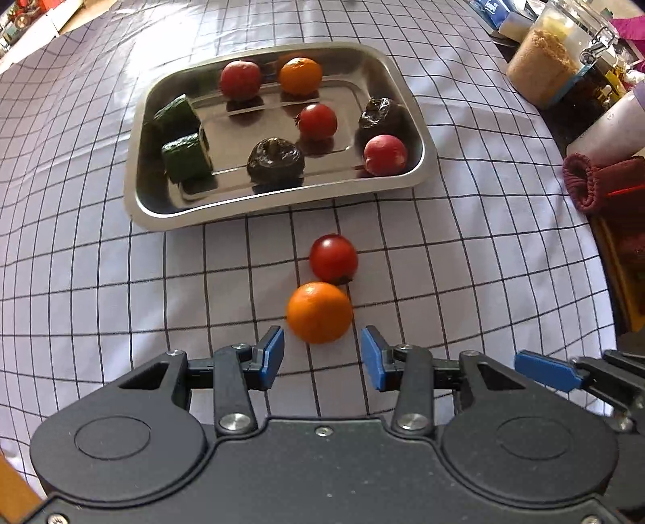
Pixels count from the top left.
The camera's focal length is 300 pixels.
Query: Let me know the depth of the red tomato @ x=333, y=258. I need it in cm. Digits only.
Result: 20.2
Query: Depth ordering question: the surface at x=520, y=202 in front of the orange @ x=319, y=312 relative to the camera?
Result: Nope.
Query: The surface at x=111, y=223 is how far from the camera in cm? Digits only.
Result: 22.1
